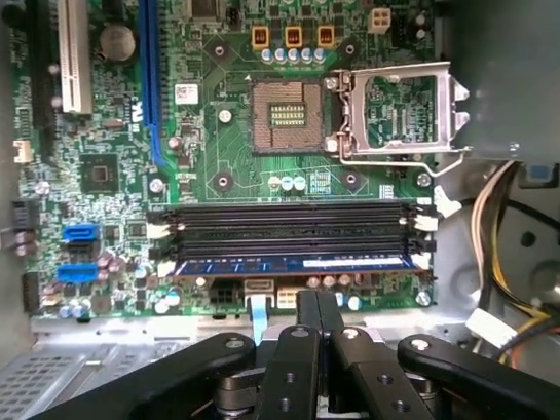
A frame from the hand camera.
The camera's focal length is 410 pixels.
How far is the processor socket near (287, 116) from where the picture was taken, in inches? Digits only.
9.3

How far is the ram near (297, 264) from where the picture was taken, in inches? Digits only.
8.8

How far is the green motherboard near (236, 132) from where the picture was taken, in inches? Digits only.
9.3

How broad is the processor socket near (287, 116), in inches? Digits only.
1.6

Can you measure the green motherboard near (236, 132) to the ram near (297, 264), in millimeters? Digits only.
83

